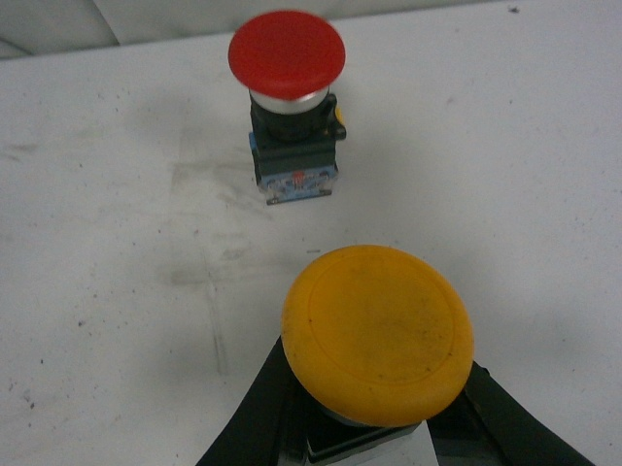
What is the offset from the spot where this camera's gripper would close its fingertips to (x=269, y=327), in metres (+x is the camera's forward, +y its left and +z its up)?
(0.063, 0.025, -0.015)

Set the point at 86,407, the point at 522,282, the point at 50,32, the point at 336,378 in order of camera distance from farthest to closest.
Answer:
the point at 50,32
the point at 522,282
the point at 86,407
the point at 336,378

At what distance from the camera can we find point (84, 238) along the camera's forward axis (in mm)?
180

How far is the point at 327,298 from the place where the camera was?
0.073 metres

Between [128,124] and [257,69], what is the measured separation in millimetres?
118

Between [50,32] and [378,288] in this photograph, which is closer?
[378,288]

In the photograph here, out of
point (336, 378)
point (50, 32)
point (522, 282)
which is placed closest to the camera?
point (336, 378)

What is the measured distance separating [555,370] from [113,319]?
0.611 feet

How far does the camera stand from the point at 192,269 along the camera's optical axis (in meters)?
0.174

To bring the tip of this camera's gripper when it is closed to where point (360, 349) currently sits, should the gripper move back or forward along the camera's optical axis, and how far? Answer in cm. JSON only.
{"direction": "back", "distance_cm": 3.3}

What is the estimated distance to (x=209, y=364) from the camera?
0.157 meters

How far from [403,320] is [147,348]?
126 mm

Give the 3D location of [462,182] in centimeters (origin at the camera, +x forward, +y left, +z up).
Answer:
(19.4, -7.6, 2.8)

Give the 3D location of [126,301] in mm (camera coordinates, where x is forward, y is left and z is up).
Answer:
(168, 80, -28)

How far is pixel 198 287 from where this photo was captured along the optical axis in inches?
6.71

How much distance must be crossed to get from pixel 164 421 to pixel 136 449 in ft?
0.044

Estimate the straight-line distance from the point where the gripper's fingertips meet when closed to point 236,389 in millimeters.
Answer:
75

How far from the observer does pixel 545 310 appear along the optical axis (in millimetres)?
168

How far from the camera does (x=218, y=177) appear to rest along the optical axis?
194mm

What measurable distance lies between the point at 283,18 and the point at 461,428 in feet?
0.429

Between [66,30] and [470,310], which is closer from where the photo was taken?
[470,310]

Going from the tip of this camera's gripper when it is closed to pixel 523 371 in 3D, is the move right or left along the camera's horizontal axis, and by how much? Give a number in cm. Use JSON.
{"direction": "right", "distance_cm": 7.9}

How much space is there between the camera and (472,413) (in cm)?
7.0

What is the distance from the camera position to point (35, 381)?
0.506 ft

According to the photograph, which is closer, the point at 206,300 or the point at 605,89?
the point at 206,300

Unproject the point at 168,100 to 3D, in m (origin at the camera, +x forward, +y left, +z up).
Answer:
(0.214, 0.079, 0.077)

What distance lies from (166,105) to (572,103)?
228 millimetres
